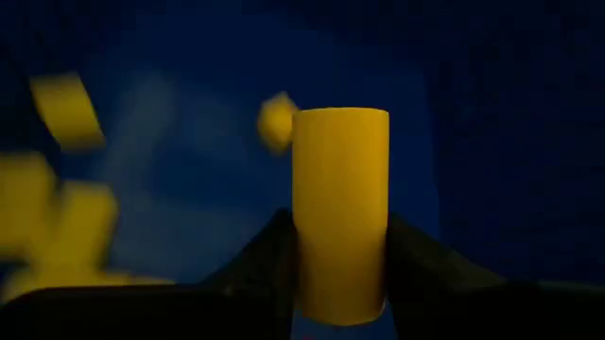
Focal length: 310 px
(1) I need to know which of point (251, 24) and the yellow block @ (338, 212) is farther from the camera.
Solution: Point (251, 24).
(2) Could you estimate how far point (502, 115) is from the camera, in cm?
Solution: Around 29.0 cm.
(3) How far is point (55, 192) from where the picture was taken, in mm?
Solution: Around 221 mm.
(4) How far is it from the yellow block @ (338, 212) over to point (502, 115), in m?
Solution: Around 0.276 m.
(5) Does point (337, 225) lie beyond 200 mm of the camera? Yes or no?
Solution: No.
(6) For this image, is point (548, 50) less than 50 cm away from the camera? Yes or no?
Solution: Yes.
